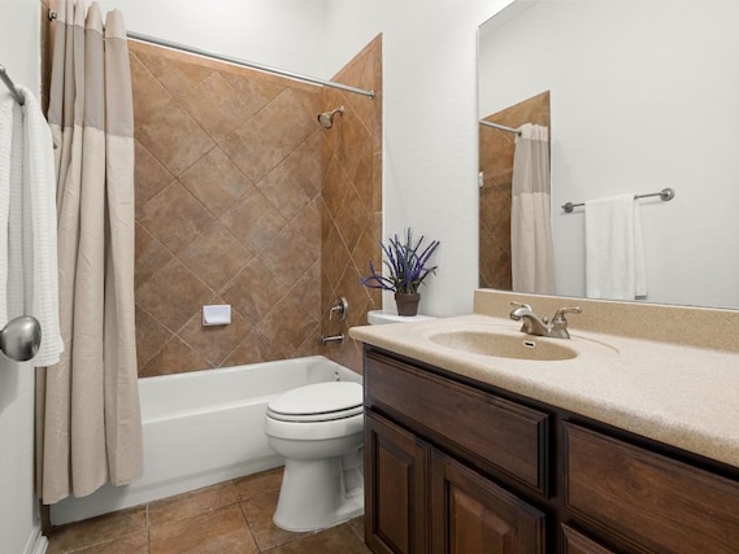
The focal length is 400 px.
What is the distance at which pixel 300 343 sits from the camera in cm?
261

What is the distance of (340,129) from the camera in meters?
2.45

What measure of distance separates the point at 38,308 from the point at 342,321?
1527mm

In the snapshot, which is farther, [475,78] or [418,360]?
[475,78]

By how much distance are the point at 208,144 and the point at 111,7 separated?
0.82 m

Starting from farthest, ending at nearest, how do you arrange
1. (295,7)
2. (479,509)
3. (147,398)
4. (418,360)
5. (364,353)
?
(295,7) → (147,398) → (364,353) → (418,360) → (479,509)

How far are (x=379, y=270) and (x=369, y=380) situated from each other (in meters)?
0.89

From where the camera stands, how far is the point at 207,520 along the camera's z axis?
5.43ft

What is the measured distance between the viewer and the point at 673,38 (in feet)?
3.47

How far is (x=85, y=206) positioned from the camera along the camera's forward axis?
1574mm

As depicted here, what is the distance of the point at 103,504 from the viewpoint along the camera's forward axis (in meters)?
1.69

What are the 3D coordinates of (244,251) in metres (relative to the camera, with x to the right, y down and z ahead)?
(-0.75, -0.16, 2.42)

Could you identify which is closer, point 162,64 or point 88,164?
point 88,164

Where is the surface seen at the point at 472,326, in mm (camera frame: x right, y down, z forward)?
(345, 166, 1356)

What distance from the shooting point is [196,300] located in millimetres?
2299

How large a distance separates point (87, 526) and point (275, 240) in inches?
64.0

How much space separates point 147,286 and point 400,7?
193cm

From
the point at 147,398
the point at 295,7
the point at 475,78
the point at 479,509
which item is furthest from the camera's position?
the point at 295,7

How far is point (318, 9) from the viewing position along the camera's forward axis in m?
2.70

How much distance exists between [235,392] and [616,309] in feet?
6.56

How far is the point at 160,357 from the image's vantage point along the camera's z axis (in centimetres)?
220

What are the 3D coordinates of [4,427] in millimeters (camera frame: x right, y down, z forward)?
(-1043, 431, 1142)
